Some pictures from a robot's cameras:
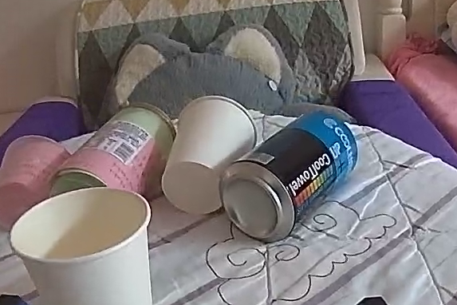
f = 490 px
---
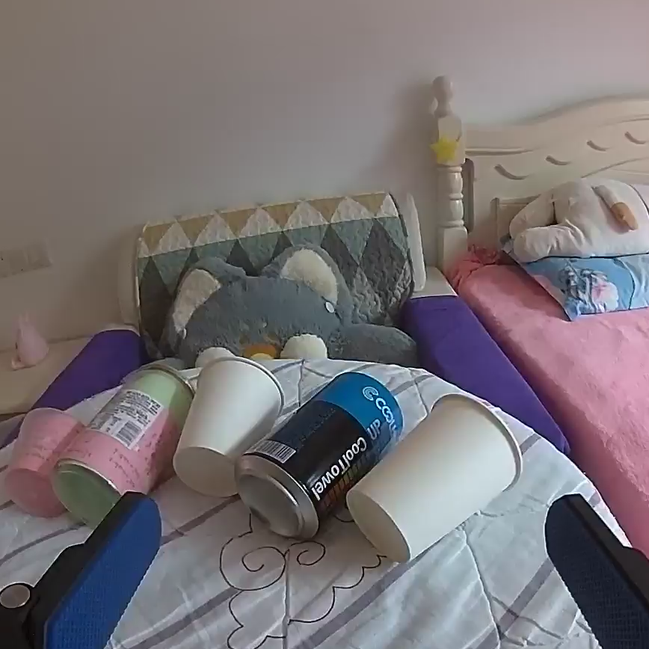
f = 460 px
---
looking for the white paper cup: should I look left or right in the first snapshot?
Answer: left
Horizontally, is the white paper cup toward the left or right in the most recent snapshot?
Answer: right
